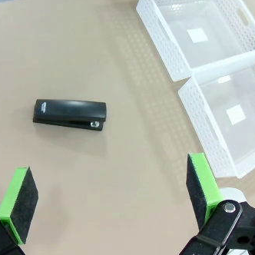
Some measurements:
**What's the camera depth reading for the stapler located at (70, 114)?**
427 mm, roughly.

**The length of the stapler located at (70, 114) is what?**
It measures roughly 113 mm.

